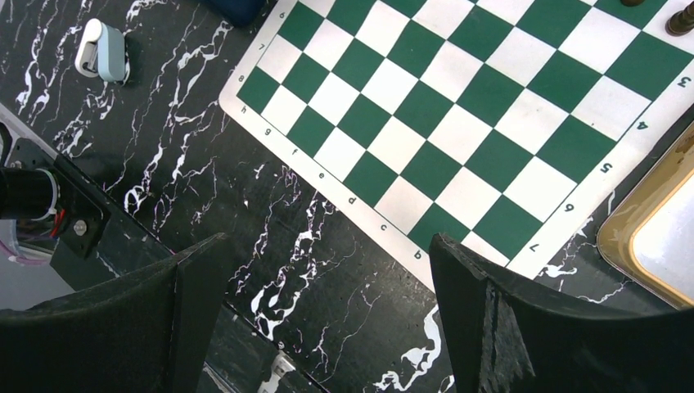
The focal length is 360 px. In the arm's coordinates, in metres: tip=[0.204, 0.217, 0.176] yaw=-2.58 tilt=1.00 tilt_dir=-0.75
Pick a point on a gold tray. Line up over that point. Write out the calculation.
Gold tray: at (659, 233)
Where the gripper would land: (405, 233)
Offset right in the picture ~ 0.173 m
Offset up in the picture ~ 0.000 m
Picture right, in the arm's axes = (cos(yaw), sin(yaw)) = (cos(-2.58), sin(-2.58)) = (-0.846, -0.533)
Picture up, in the arm's axes = (-sin(yaw), cos(yaw)) = (0.533, -0.846)
Move = offset right * picture right + offset up * picture up = 0.173 * (-0.846, -0.533) + 0.000 * (0.533, -0.846) = (-0.146, -0.092) m
Target = tip + move = (0.204, 0.217) + (-0.146, -0.092) = (0.058, 0.125) m
Length of the move = sqrt((-0.146)**2 + (-0.092)**2) = 0.173 m
Lined up already (within 0.02 m)? 0.173 >= 0.02, so no
